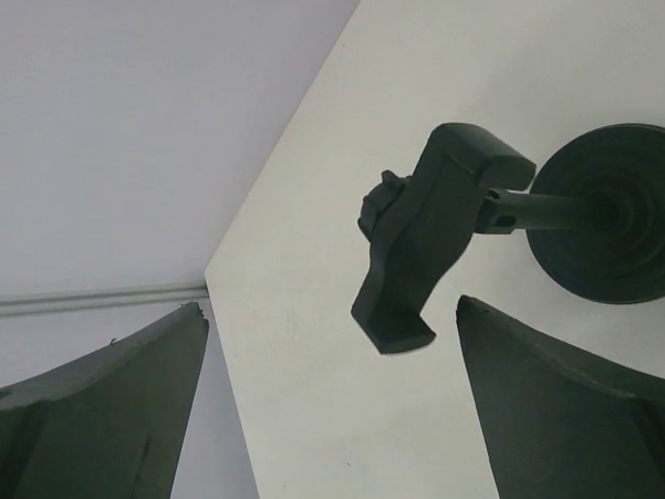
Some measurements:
Q: Check: the point at [619, 210] nearer than 40 cm to camera? Return JSON.
A: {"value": true}
Q: Check: the point at [403, 407] nearer than 20 cm to camera? Return JSON.
A: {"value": false}
Q: Check: the point at [186, 96] nearer than 100 cm to camera? Return JSON.
A: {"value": true}
Q: Check: the point at [460, 176] nearer than 20 cm to camera? Return JSON.
A: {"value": true}
Q: Check: the point at [237, 350] nearer than 37 cm to camera? Return JSON.
A: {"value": false}
Q: Check: the point at [610, 413] nearer than 3 cm to camera? Return JSON.
A: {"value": false}
Q: Quick one: depth of the point at [567, 353], in centimeters? Return JSON.
A: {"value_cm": 9}
